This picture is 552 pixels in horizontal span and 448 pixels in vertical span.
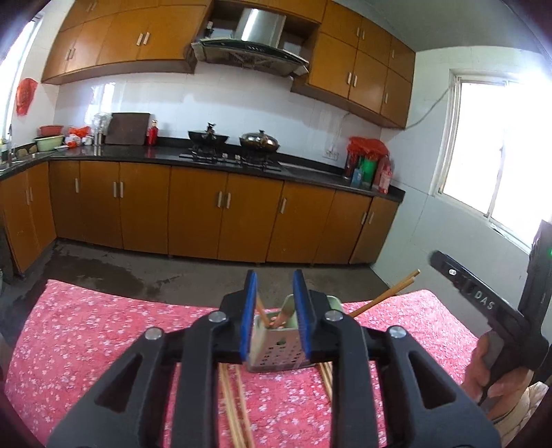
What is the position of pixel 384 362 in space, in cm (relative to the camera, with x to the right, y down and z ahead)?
(4.5, 5.6, 6.4)

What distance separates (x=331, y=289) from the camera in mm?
1620

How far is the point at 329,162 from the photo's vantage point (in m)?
2.055

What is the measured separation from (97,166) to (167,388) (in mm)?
1588

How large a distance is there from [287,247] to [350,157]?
111.6 cm

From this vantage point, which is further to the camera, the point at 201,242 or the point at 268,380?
the point at 201,242

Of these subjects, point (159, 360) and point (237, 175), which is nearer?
point (159, 360)

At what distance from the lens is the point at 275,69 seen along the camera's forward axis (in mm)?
1449

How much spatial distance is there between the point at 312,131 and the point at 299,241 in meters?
1.068

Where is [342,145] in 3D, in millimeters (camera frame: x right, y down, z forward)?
(694, -821, 2008)

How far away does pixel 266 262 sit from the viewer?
1789 millimetres

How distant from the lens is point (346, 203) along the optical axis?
5.303 ft

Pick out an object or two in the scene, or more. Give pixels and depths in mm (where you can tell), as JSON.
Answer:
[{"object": "red floral tablecloth", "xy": [103, 327]}, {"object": "perforated metal utensil holder", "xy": [276, 355], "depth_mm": 284}]

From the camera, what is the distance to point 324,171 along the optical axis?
205.4 centimetres

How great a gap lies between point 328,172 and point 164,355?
2.177 m

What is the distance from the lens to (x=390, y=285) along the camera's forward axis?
5.860 feet

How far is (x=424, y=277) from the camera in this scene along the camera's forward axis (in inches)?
55.79

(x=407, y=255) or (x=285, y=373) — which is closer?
(x=285, y=373)
